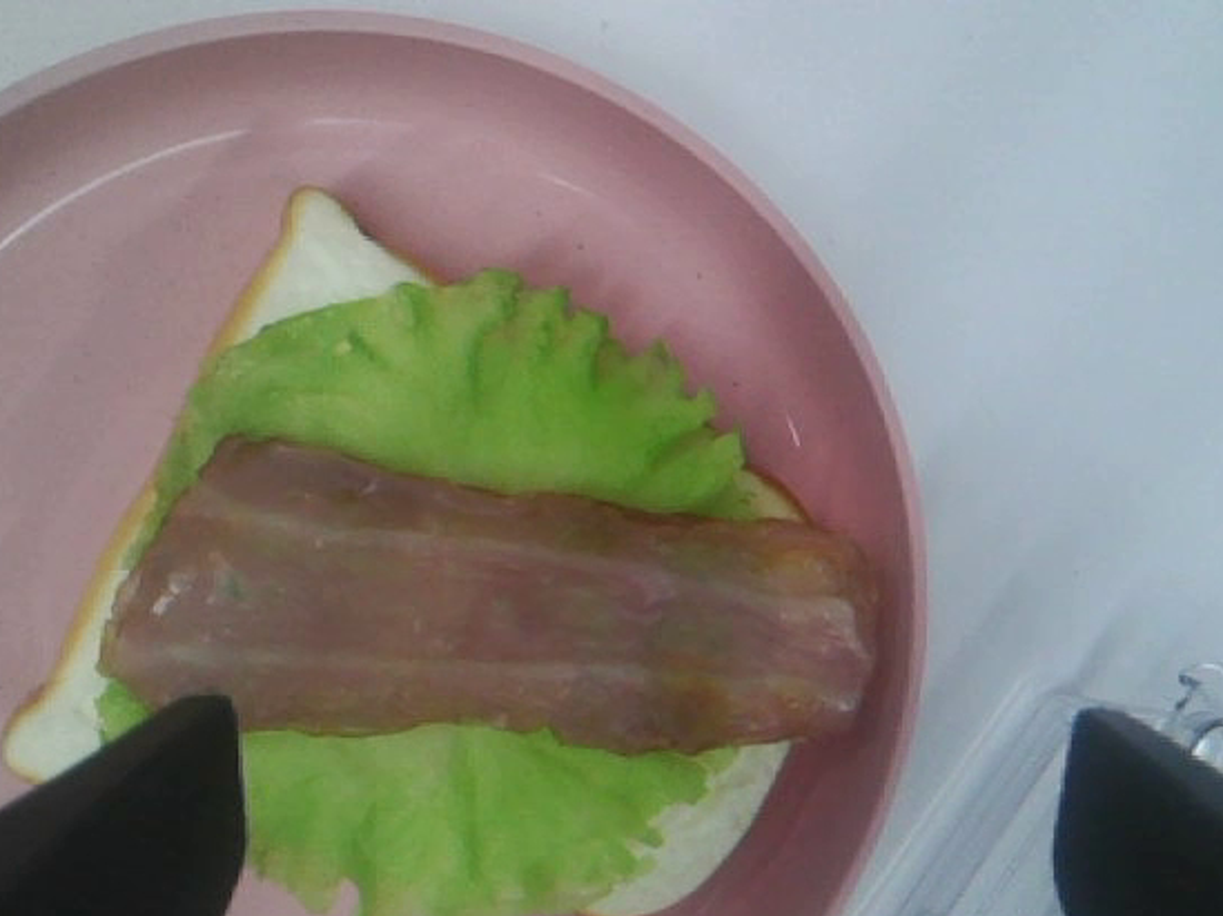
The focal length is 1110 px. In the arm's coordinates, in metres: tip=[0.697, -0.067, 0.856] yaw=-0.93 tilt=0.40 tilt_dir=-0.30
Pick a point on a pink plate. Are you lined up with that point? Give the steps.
Pink plate: at (119, 183)
Where the gripper would land: (508, 621)
Gap right in the image: about -0.059 m
Gap up in the image: about 0.073 m
Image right, in the arm's axes = (cos(yaw), sin(yaw)) = (cos(-0.93), sin(-0.93)) = (0.598, -0.802)
Image up, in the arm's axes = (-sin(yaw), cos(yaw)) = (0.802, 0.598)
Move = gap right * image right + gap up * image up = -0.059 * (0.598, -0.802) + 0.073 * (0.802, 0.598) = (0.023, 0.091) m
Goal = tip + move = (0.697, -0.067) + (0.023, 0.091) = (0.720, 0.024) m
Distance to move = sqrt(0.023^2 + 0.091^2) = 0.094 m
Lined up (within 0.02 m)? 0.094 >= 0.02, so no
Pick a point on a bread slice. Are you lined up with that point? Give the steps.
Bread slice: at (321, 261)
Where the gripper would land: (508, 621)
Gap right in the image: about -0.028 m
Gap up in the image: about 0.061 m
Image right, in the arm's axes = (cos(yaw), sin(yaw)) = (cos(-0.93), sin(-0.93)) = (0.598, -0.802)
Image up, in the arm's axes = (-sin(yaw), cos(yaw)) = (0.802, 0.598)
Move = gap right * image right + gap up * image up = -0.028 * (0.598, -0.802) + 0.061 * (0.802, 0.598) = (0.032, 0.059) m
Goal = tip + move = (0.697, -0.067) + (0.032, 0.059) = (0.729, -0.008) m
Distance to move = sqrt(0.032^2 + 0.059^2) = 0.067 m
Lined up (within 0.02 m)? 0.067 >= 0.02, so no
